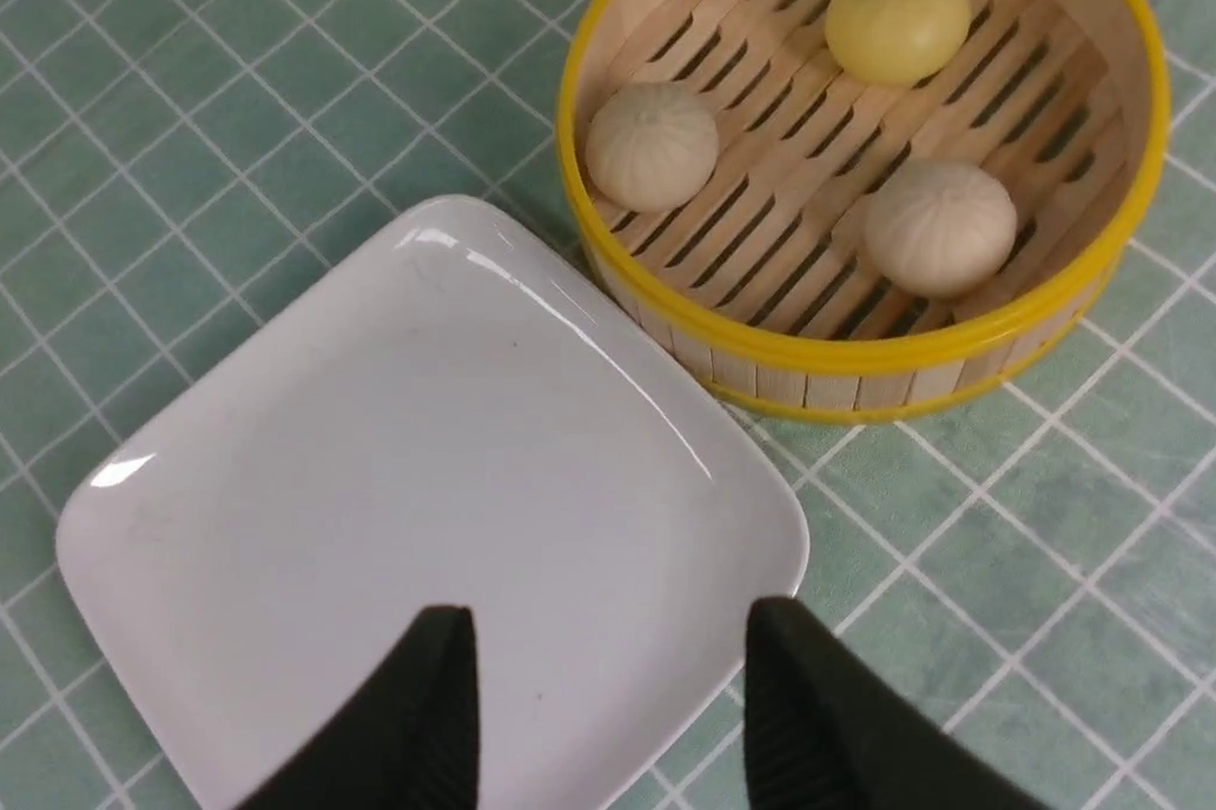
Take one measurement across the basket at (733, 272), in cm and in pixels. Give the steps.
Physical size ≈ 20.7 cm
Edge pixels: (566, 192), (1152, 192)
Apparent size = 1152 − 566 = 586 px
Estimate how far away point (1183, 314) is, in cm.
42.3
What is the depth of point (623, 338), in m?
0.43
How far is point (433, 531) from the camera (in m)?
0.43
